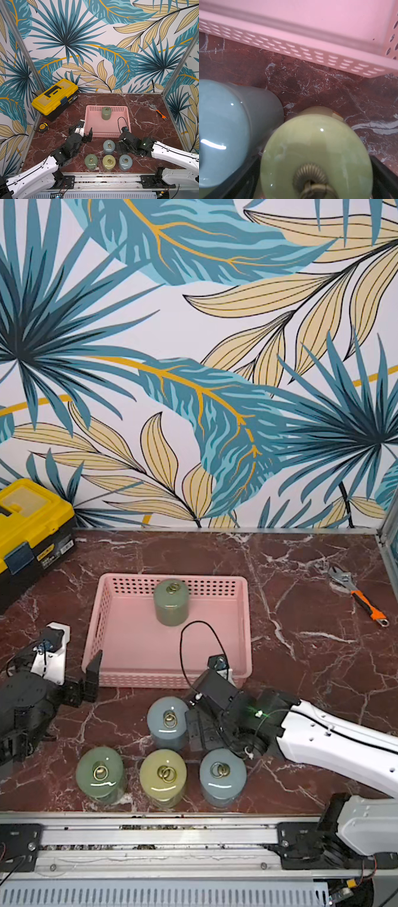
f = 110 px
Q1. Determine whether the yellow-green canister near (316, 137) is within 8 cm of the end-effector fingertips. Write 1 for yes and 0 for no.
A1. 1

